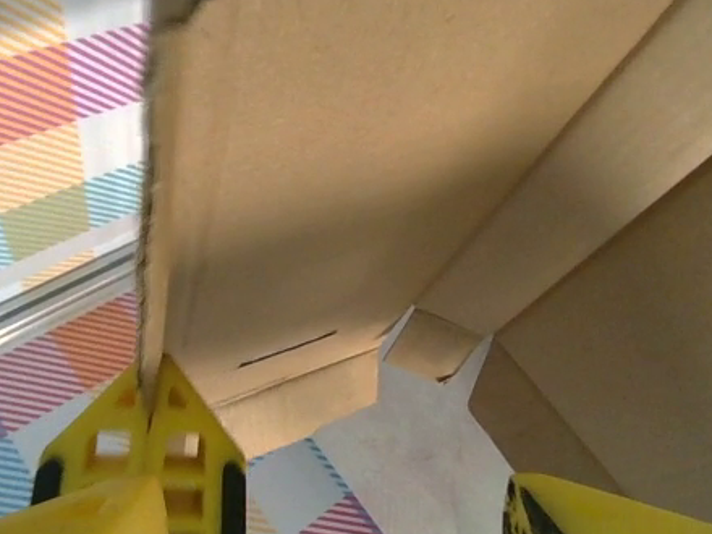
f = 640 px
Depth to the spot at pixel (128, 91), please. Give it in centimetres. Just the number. 56.5
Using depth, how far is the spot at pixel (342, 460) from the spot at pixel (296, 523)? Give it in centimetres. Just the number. 10.7
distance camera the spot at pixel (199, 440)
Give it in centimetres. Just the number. 16.5
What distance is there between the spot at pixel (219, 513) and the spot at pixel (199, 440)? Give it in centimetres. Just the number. 2.0
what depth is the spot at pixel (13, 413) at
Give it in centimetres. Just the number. 66.2
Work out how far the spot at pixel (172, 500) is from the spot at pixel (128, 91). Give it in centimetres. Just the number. 49.1
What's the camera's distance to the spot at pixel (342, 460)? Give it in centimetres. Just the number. 63.9
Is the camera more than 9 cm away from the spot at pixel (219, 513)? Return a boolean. true
